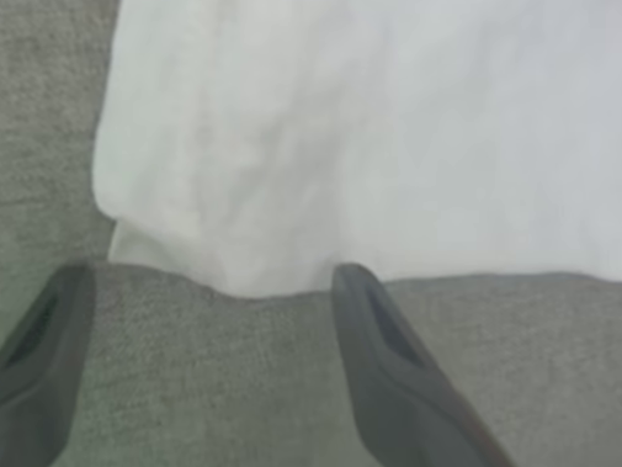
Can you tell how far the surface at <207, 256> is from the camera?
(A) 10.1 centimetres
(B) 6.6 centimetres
A
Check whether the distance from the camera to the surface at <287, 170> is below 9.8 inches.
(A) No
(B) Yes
B
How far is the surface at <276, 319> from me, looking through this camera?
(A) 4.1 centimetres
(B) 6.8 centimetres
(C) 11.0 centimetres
C
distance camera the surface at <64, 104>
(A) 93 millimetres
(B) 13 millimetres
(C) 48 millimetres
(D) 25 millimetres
A
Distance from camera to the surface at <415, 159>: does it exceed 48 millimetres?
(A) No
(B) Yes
B
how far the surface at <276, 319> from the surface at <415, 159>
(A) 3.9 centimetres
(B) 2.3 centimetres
A
